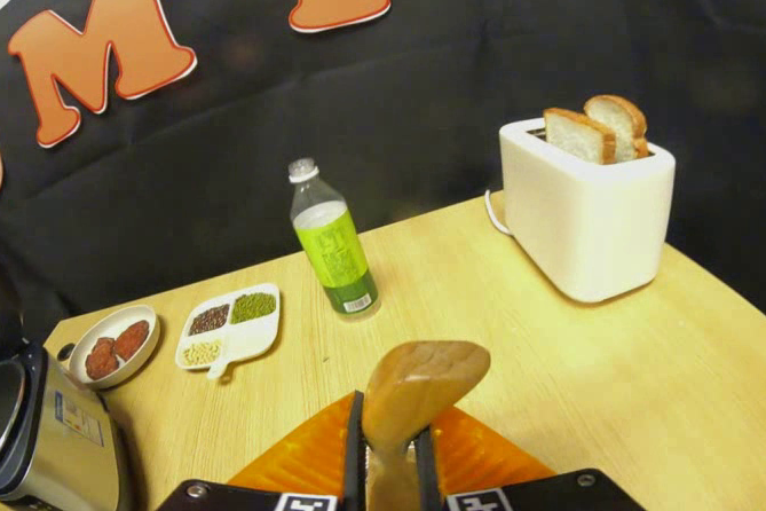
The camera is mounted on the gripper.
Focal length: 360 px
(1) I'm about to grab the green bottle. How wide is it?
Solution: Best guess: 5.8 cm.
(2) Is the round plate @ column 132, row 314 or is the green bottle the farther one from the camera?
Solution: My answer is the round plate.
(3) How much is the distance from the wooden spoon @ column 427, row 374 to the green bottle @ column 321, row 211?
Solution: Around 28.3 cm, point to point.
